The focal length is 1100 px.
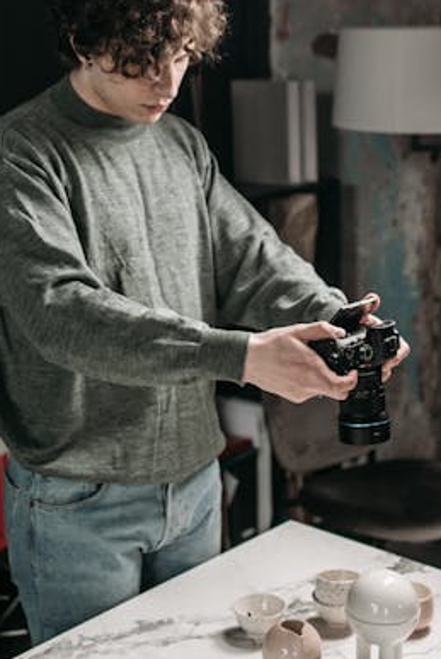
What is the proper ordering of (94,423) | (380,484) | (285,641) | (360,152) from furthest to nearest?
(360,152) > (380,484) > (94,423) > (285,641)

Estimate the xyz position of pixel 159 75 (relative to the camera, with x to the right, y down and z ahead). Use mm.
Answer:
(-99, -407, 1744)

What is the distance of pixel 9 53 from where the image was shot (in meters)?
2.89

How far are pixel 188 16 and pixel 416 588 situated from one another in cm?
96

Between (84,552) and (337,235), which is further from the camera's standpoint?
(337,235)

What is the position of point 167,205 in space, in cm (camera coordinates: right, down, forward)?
(-9, -21, 188)

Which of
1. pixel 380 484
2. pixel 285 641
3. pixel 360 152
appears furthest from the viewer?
pixel 360 152

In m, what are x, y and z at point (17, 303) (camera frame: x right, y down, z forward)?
(-0.29, -0.04, 1.62)

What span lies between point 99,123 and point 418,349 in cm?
204

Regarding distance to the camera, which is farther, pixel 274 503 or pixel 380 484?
pixel 274 503

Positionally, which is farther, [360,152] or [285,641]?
[360,152]

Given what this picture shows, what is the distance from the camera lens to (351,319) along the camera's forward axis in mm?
1617

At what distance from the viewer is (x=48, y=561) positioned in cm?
180

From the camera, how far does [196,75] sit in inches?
128

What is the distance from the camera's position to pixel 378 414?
157 cm

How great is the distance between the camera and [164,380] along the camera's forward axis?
61.3 inches

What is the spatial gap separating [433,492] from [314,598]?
4.28 ft

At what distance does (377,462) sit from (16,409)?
5.06 feet

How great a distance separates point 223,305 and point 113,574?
50cm

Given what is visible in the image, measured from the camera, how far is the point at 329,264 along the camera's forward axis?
11.9 feet

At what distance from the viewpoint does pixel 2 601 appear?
2.98 m

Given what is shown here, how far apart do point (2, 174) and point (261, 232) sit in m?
0.53

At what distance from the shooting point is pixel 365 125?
3.08 m
